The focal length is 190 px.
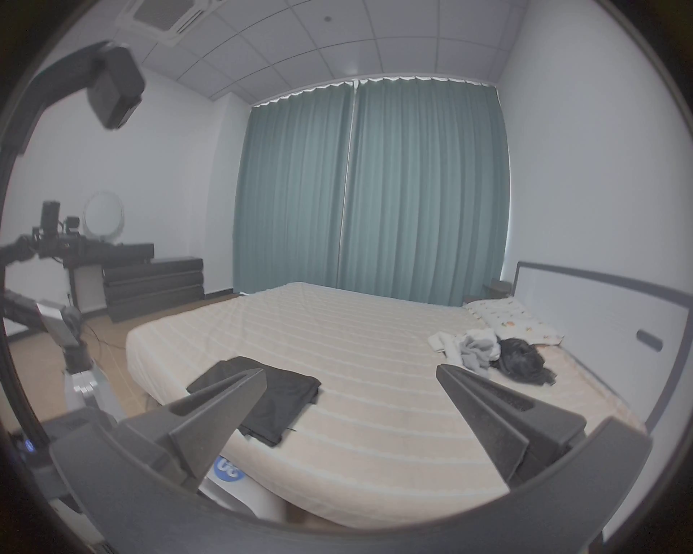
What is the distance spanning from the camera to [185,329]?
63.9cm

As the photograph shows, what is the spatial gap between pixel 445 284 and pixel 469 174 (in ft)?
3.679

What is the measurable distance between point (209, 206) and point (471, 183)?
2980 mm

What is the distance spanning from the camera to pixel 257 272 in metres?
2.375

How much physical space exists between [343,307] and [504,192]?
190.0 centimetres

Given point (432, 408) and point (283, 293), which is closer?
point (432, 408)

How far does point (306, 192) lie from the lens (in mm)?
2002

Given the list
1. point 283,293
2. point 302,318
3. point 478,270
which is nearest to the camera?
point 302,318

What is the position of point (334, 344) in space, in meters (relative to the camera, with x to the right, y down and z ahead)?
(-0.048, 0.275, 0.742)

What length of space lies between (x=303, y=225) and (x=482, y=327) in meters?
1.946

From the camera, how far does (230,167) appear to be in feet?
6.831

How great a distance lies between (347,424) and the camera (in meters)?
0.371

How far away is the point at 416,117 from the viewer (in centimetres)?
152.6

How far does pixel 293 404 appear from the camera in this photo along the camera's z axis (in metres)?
0.399

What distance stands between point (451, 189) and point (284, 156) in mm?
1962

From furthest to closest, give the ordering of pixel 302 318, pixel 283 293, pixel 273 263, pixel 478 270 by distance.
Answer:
pixel 273 263, pixel 478 270, pixel 283 293, pixel 302 318

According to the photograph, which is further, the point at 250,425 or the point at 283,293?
the point at 283,293

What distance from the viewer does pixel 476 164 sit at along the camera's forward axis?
1.439 metres

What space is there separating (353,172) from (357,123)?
610mm

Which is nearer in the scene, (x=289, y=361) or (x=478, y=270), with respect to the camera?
(x=289, y=361)

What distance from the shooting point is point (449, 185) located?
61.61 inches

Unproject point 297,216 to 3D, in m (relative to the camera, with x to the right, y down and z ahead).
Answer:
(-0.559, -0.703, 2.080)

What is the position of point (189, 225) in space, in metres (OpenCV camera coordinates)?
(-2.139, -0.716, 2.047)
